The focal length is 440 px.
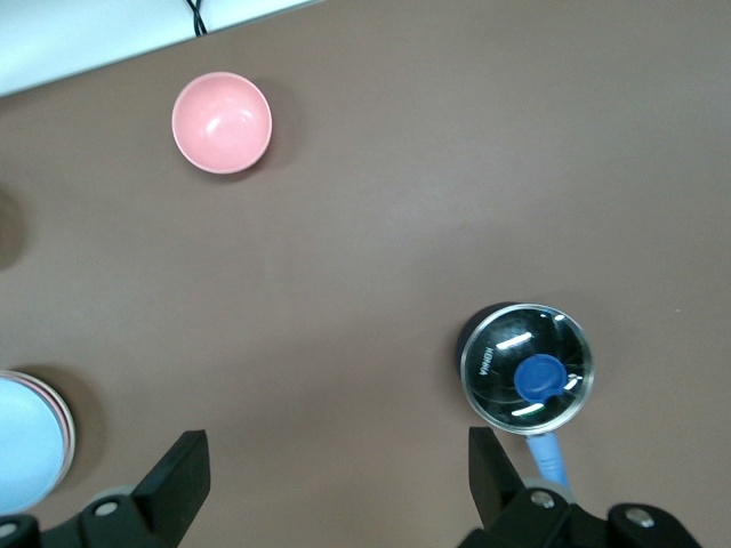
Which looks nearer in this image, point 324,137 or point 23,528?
point 23,528

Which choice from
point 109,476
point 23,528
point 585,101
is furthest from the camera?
point 109,476

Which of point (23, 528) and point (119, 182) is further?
point (119, 182)

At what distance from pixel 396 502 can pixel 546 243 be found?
447mm

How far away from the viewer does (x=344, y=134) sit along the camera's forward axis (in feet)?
2.098

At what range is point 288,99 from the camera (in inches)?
25.13

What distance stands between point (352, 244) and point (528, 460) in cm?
41.5

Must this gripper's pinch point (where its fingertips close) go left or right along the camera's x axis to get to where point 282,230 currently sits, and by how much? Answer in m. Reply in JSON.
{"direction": "left", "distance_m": 0.115}

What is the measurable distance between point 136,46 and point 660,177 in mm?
782

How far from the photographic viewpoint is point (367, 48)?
631 mm

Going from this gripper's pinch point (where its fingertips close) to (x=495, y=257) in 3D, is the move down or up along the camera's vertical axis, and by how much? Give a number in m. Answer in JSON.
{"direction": "up", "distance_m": 0.087}

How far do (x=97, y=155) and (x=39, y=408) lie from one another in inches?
14.83

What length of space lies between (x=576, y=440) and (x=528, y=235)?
1.032 feet

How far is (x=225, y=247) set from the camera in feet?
2.140

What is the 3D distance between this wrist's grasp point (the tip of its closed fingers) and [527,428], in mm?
493

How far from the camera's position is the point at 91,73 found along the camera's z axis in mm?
643

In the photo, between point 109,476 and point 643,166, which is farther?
point 109,476

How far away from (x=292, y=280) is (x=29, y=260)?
400mm

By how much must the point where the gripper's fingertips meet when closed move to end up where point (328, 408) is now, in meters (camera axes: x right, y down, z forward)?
(-0.049, 0.138, 0.497)

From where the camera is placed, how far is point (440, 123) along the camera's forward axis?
0.635 m

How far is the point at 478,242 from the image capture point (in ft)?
2.112

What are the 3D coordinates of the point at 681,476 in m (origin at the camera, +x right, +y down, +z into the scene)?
(0.467, 0.300, 0.654)

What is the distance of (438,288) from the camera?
0.649 m

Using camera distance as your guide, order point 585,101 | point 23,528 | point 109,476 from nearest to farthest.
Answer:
point 23,528 < point 585,101 < point 109,476

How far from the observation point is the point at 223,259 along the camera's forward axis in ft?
2.143

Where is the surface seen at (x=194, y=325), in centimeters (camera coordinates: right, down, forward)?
(-25.9, 7.5, 65.8)

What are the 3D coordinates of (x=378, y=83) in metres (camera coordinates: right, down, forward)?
(0.015, -0.276, 0.634)
